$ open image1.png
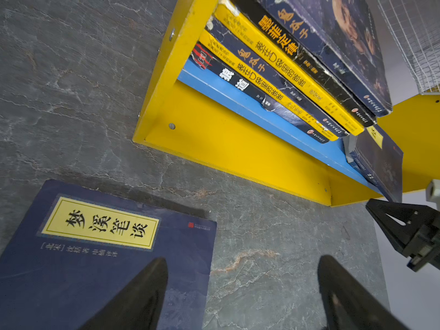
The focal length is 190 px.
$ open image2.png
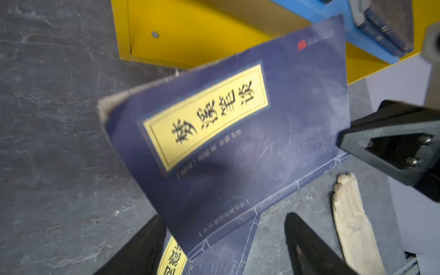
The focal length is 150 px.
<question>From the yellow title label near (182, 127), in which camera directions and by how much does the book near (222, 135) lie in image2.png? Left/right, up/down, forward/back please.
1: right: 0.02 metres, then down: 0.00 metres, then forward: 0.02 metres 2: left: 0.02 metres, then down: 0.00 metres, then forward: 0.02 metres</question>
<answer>1</answer>
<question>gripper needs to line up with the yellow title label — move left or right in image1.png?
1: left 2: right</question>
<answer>1</answer>
